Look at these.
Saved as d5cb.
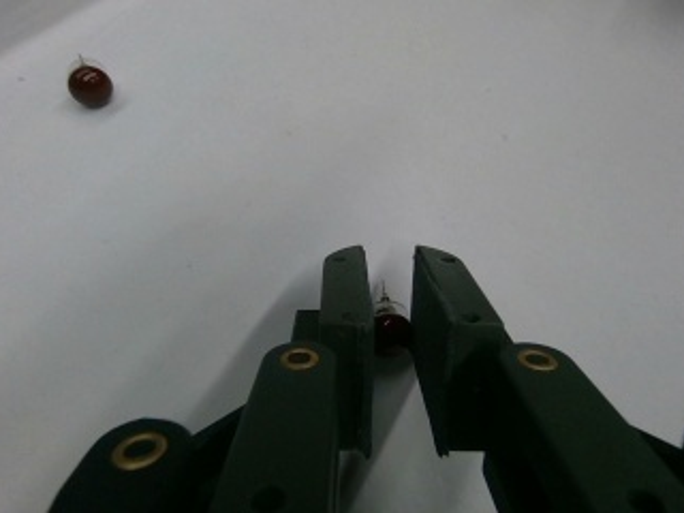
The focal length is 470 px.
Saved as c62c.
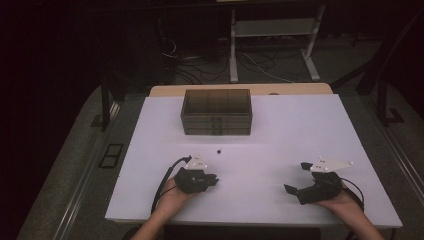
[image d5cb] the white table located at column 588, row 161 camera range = 15.1 cm
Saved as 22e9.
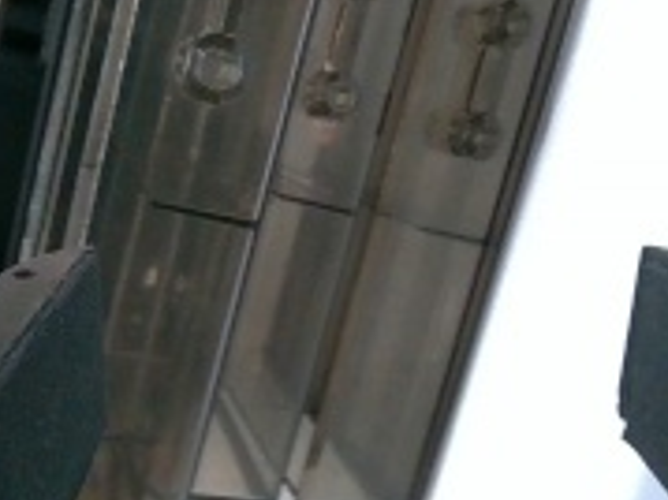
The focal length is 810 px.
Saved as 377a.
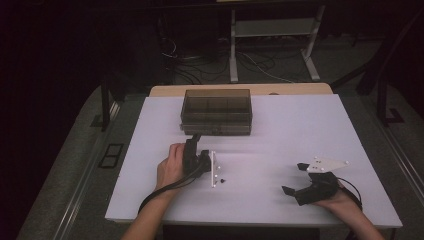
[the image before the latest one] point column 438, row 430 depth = 20.4 cm
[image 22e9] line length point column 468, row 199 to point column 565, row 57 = 4.0 cm
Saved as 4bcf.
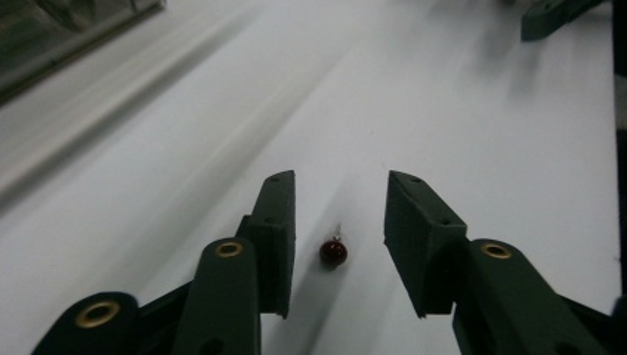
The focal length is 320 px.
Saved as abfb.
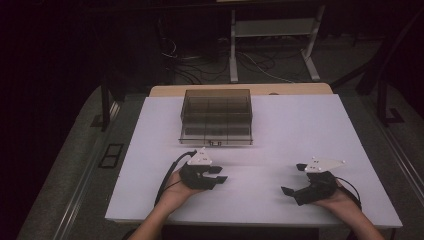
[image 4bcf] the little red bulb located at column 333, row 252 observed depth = 13.0 cm
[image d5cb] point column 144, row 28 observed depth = 15.9 cm
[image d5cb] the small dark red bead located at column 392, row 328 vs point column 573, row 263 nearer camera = the small dark red bead located at column 392, row 328
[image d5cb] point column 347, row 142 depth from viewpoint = 14.4 cm
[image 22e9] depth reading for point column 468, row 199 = 19.1 cm
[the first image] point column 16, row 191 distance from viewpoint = 12.4 cm
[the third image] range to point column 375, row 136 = 18.0 cm
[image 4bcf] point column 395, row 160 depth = 16.9 cm
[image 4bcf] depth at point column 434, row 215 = 7.5 cm
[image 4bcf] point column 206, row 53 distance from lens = 20.0 cm
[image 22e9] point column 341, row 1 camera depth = 16.9 cm
